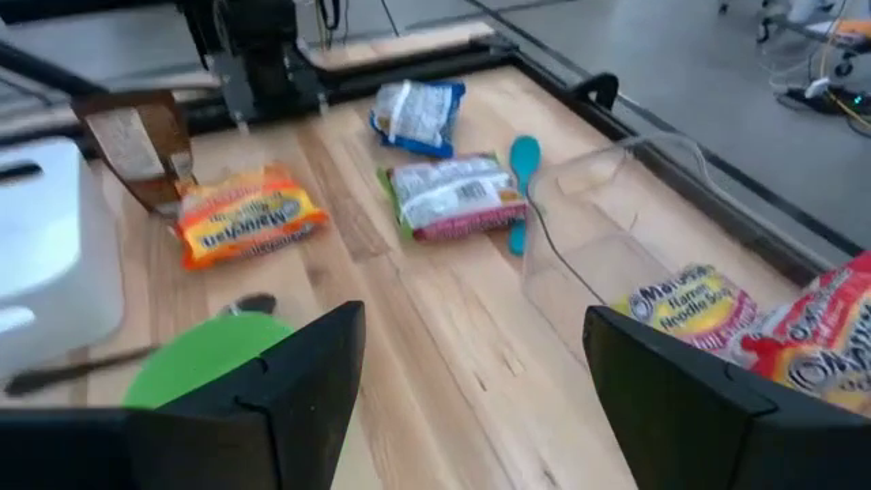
Straight-line distance, gripper fingertips to the packet at pixel (252, 213)?
Roughly 36.3cm.
